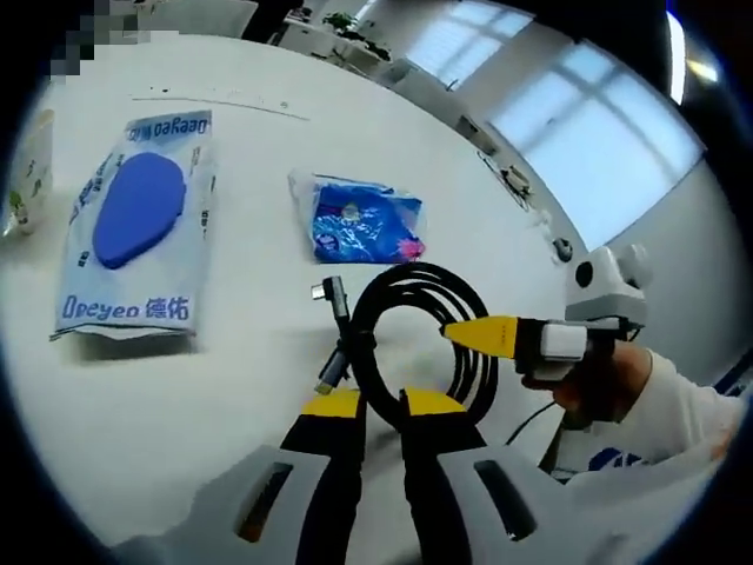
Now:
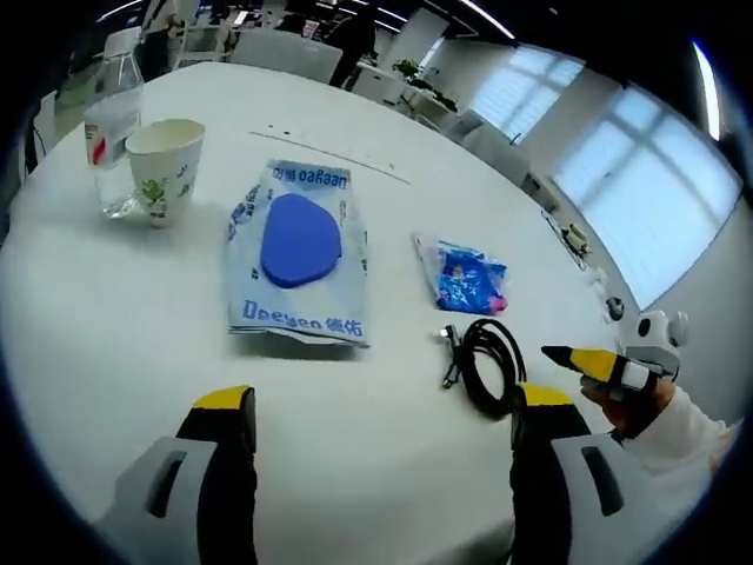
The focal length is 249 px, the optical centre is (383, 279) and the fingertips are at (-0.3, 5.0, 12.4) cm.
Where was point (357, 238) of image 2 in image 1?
[204, 186]
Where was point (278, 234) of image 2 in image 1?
[116, 205]
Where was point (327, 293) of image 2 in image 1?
[156, 266]
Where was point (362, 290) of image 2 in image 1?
[199, 252]
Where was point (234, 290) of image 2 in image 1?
[63, 285]
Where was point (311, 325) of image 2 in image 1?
[127, 314]
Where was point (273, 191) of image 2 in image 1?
[124, 155]
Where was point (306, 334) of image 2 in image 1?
[119, 327]
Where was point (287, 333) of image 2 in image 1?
[97, 330]
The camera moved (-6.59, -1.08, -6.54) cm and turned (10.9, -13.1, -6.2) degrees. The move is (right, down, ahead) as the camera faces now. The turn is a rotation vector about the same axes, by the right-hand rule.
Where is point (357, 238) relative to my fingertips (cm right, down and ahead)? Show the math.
In image 1: (204, 186)
Lens distortion: too large to triangulate
Estimated depth ~ 24.5 cm
Right of the camera ~ -2.7 cm
Down from the camera ~ -4.1 cm
Offset = (right, down, depth) - fingertips = (-2.7, -4.1, 24.5) - (-0.3, 5.0, 12.4) = (-2.4, -9.1, 12.1) cm
Would closing now pinch that exact spot? no
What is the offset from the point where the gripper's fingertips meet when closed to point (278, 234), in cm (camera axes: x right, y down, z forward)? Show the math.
In image 1: (116, 205)
Lens distortion: too large to triangulate
Estimated depth ~ 20.1 cm
Right of the camera ~ -9.2 cm
Down from the camera ~ -3.9 cm
Offset = (right, down, depth) - fingertips = (-9.2, -3.9, 20.1) - (-0.3, 5.0, 12.4) = (-8.9, -8.9, 7.7) cm
Would closing now pinch that exact spot? no
